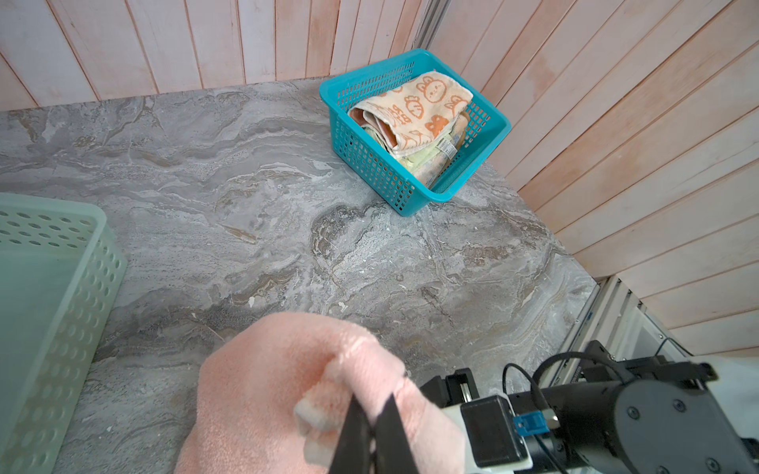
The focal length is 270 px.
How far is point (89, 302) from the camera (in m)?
0.24
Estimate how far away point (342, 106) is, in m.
0.47
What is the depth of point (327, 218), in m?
0.43
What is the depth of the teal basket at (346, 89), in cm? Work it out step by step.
Actual size ≈ 26.4 cm
Opposite edges: (353, 71), (467, 179)
Size in the image = sqrt((467 - 353)^2 + (179 - 71)^2) = 157 px
Depth = focal length * actual size / size in the image = 270 * 26.4 / 157 = 45.4 cm
